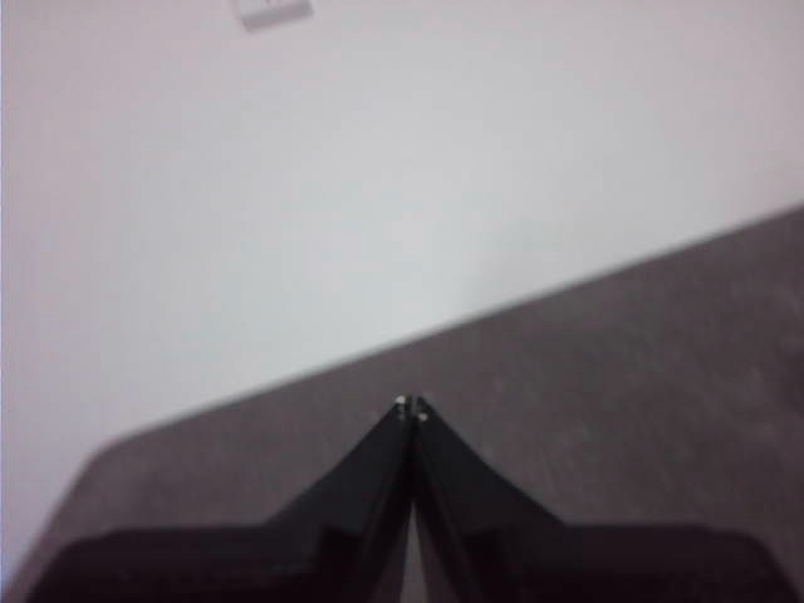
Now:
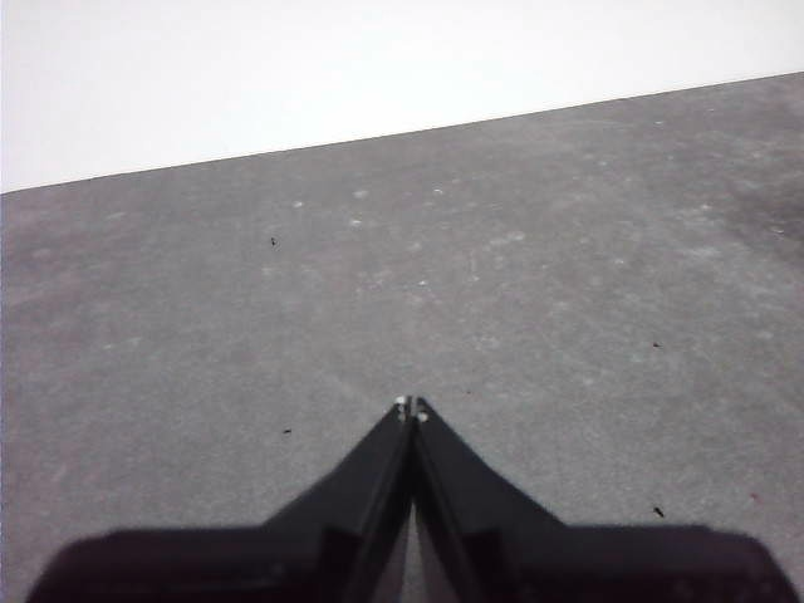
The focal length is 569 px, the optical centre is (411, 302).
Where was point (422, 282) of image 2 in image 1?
hidden
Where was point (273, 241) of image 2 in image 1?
hidden
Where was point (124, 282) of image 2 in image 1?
hidden
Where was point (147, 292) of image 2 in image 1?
hidden
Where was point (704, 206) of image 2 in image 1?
[754, 378]
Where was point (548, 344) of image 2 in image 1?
hidden
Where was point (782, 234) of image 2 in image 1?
out of view
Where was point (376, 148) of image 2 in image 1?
[435, 347]
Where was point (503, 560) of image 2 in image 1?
on the gripper
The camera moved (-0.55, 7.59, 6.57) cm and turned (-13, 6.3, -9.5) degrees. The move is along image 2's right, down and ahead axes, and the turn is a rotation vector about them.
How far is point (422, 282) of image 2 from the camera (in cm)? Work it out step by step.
Match in image 1: hidden, so can't triangulate
Estimated depth ≈ 43.1 cm
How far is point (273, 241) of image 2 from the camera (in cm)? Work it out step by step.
Match in image 1: hidden, so can't triangulate
Estimated depth ≈ 51.2 cm
